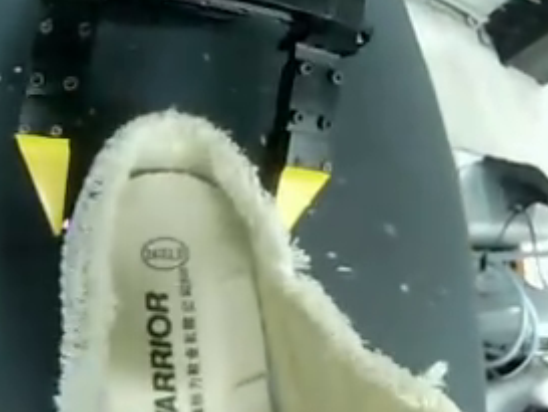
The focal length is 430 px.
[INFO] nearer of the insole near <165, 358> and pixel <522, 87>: insole near <165, 358>
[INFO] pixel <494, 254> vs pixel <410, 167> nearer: pixel <410, 167>
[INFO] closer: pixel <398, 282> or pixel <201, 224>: pixel <201, 224>
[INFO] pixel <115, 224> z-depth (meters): 0.144
